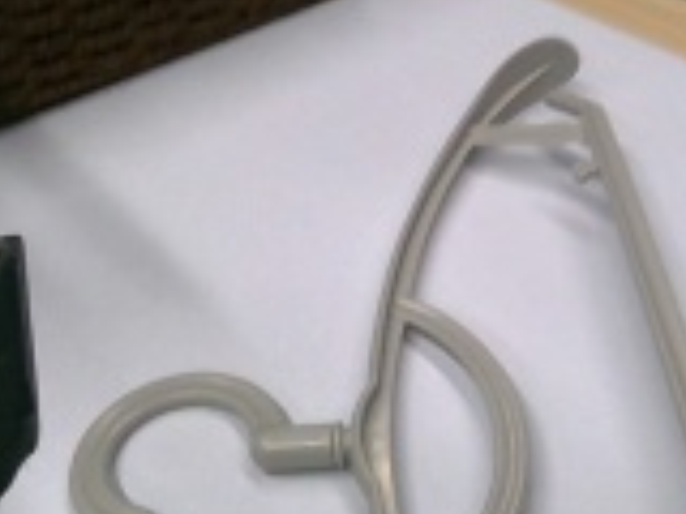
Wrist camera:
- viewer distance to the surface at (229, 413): 30.5 cm.
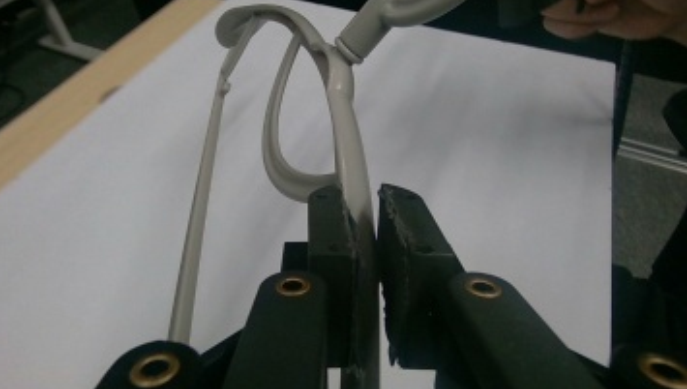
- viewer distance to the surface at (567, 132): 42.7 cm.
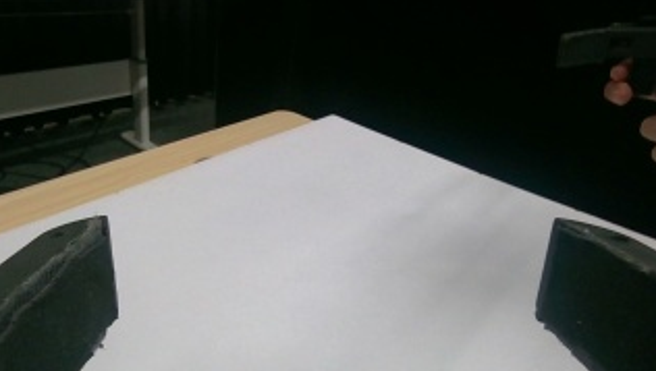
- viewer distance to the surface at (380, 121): 131.7 cm.
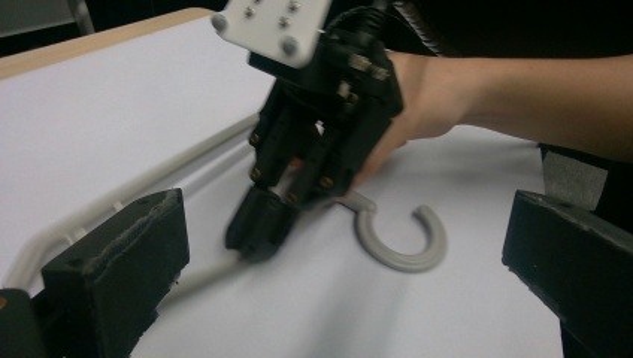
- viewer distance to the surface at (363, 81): 16.4 cm.
